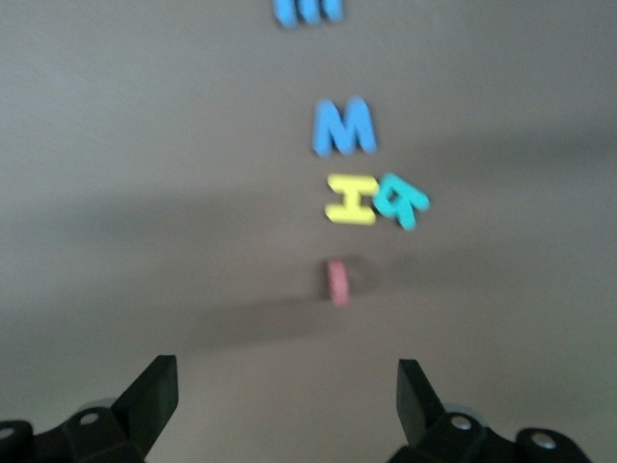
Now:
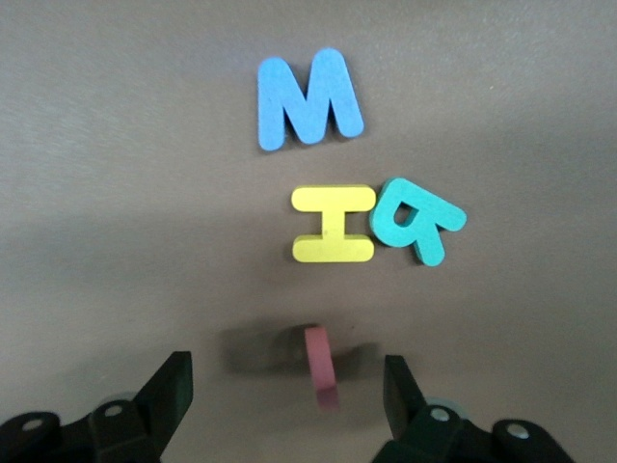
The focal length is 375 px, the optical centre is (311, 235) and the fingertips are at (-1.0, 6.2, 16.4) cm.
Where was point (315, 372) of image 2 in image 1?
[335, 288]
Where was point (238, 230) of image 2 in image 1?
[294, 199]
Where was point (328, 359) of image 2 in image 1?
[344, 281]
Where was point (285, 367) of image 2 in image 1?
[315, 284]
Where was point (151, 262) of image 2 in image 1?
[236, 217]
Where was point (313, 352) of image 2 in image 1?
[334, 277]
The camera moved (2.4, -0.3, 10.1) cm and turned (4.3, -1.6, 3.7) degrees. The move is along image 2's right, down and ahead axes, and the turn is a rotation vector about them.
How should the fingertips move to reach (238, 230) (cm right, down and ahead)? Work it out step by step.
Match in image 1: (294, 199)
Lens distortion: small
Corrected for the turn = (294, 199) rotated by (-4.3, 1.6, -3.7) degrees = (303, 228)
Parallax in x = 303 - 238 = 65 px
Pixels from centre = 303 - 311 = -8 px
Depth = (focal length × move right - pixels from centre × move ahead) / parallax = (375 × 2.4 - (-8) × 10.1) / 65 = (900 - (-80.8)) / 65 = 980.8 / 65 = 15.1 cm
Right of the camera = (x - centre x) × depth / focal length = (238 - 311) × 15.1 / 375 = -2.9 cm
Down from the camera = (y - centre y) × depth / focal length = (230 - 235) × 15.1 / 375 = -0.2 cm
Offset = (right, down, depth) - fingertips = (-2.9, -0.2, 15.1) - (-1.0, 6.2, 16.4) = (-1.9, -6.4, -1.3) cm
Would the fingertips close on that exact spot? no
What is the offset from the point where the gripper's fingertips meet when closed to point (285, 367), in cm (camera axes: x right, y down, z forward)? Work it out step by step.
Match in image 1: (315, 284)
Lens distortion: small
Corrected for the turn = (315, 284) rotated by (-4.3, 1.6, -3.7) degrees = (330, 312)
Parallax in y = 312 - 367 = -55 px
Pixels from centre = 312 - 235 = 77 px
Depth = (focal length × move down - pixels from centre × move ahead) / parallax = (375 × (-0.3) - 77 × 10.1) / (-55) = (-112.5 - 777.7) / (-55) = -890.2 / (-55) = 16.2 cm
Right of the camera = (x - centre x) × depth / focal length = (285 - 311) × 16.2 / 375 = -1.1 cm
Down from the camera = (y - centre y) × depth / focal length = (367 - 235) × 16.2 / 375 = 5.7 cm
Offset = (right, down, depth) - fingertips = (-1.1, 5.7, 16.2) - (-1.0, 6.2, 16.4) = (-0.1, -0.5, -0.2) cm
Would the fingertips close on that exact spot? yes
